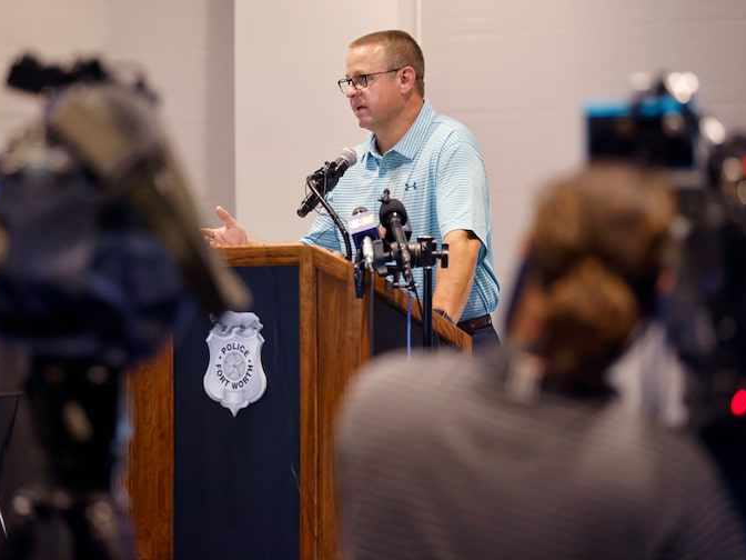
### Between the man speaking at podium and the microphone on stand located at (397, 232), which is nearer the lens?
The microphone on stand

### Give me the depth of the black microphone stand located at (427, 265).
3.20m

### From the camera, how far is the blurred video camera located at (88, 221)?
2.06m

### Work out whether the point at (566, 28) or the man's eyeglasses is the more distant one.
The point at (566, 28)

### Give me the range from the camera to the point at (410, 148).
3.96m

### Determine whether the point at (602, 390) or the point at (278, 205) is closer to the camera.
The point at (602, 390)

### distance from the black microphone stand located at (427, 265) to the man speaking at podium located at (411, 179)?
0.75m

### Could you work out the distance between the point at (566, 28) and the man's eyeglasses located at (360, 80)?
1.01m

